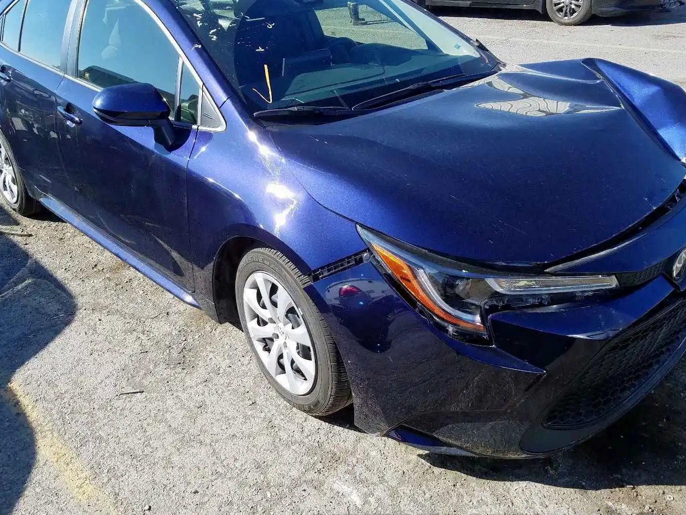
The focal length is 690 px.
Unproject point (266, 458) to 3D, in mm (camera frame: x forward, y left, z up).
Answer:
(2691, 299, -781)

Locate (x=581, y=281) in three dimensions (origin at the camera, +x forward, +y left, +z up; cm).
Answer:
(216, -74, -7)

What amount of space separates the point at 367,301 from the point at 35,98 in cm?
261

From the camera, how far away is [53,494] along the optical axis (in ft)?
8.45

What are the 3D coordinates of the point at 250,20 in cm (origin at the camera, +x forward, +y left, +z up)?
(317, 43, 108)

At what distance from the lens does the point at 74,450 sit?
278 centimetres

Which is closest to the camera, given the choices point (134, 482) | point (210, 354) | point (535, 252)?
point (535, 252)

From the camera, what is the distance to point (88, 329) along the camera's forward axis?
358cm

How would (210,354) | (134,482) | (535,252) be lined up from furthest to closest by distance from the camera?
(210,354) > (134,482) > (535,252)

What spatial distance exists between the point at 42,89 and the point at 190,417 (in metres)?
2.07

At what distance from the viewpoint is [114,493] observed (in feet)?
8.44

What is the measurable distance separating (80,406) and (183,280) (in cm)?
71

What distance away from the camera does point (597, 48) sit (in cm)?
857

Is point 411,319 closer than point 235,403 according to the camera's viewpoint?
Yes

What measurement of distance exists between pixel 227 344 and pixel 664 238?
2.01 meters

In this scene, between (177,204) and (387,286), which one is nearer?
(387,286)

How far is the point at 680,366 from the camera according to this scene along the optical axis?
9.84 feet

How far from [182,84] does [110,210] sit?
34.9 inches

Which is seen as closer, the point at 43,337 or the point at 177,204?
the point at 177,204

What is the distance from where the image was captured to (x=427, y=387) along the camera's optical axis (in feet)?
7.36

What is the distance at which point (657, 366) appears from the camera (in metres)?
2.50

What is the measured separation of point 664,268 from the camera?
2.31 metres

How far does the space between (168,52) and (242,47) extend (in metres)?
0.33
